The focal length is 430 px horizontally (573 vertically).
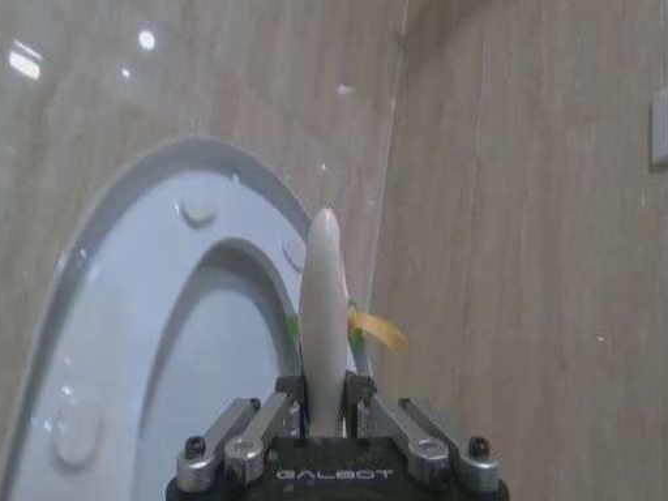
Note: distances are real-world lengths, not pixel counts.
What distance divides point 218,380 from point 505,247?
68.4 cm

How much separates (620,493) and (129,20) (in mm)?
1034

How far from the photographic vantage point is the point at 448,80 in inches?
44.57

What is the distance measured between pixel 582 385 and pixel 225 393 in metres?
0.634

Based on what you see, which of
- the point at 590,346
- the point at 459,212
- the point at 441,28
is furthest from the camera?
the point at 441,28

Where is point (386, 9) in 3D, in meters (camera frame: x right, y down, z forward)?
(0.156, -0.534, 1.256)

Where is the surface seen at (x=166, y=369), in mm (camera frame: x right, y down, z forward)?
(-177, 95, 436)

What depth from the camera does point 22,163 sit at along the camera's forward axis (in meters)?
0.628

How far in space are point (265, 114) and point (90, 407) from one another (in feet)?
2.322

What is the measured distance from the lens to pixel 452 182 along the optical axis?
1069 mm

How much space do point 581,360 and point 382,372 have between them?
47.4cm

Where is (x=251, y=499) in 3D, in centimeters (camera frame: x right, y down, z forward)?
(-2.4, 5.3, 11.9)

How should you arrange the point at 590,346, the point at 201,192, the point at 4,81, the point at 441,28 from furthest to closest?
the point at 441,28
the point at 590,346
the point at 4,81
the point at 201,192

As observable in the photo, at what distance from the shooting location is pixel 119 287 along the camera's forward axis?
38.4 centimetres

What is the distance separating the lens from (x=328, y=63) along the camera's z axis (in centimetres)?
109.2

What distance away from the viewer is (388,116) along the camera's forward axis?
1.250 meters

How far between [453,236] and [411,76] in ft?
1.358

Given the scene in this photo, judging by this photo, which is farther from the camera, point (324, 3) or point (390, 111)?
point (390, 111)

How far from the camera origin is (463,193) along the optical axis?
1.035 meters

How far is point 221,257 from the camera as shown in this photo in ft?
1.665

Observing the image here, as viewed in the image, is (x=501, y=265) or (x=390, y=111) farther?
(x=390, y=111)

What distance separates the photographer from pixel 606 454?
71.7 centimetres

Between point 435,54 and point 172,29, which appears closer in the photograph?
point 172,29
